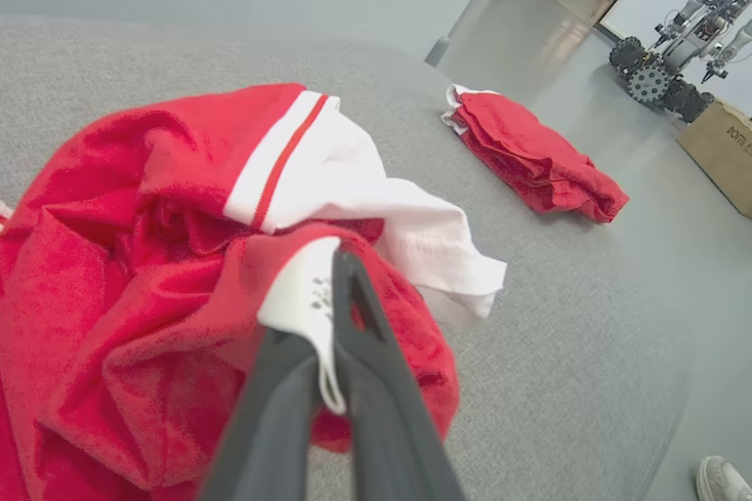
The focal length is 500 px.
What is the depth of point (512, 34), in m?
2.480
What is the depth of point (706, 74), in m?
2.650
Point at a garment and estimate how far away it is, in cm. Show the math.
Location: (528, 154)
Opposite edges: (448, 92), (608, 222)
Size in the image = √((608 - 448)² + (222 - 92)²) = 206 px
True size ≈ 19.0 cm
Depth = focal length · true size / size in the image = 500 · 19.0 / 206 = 46.1 cm
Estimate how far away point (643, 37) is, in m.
3.107
